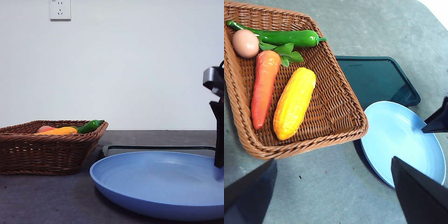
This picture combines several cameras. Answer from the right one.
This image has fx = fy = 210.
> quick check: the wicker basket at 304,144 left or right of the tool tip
left
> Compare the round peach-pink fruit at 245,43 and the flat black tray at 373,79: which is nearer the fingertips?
round peach-pink fruit
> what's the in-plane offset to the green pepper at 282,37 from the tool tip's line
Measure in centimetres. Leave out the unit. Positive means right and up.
[-10.0, 6.3]
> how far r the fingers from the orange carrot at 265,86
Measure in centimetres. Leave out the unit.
24.4
